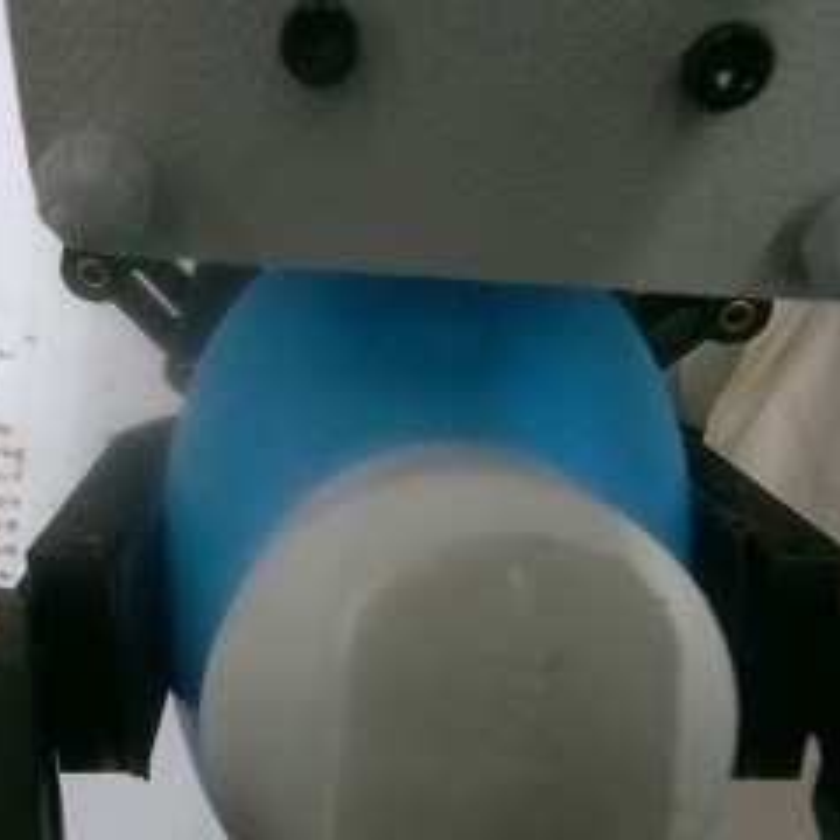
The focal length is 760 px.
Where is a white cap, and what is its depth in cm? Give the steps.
Position in the image: (467, 687)
Edges: (218, 642), (722, 642)
Span in pixels = 722 − 218 = 504 px
Real span ≈ 4.1 cm
Depth = focal length × real span / span in pixels = 760 × 4.1 / 504 = 6.2 cm
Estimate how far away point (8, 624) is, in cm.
7.2
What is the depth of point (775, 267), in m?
0.06
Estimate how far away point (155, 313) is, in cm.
12.3
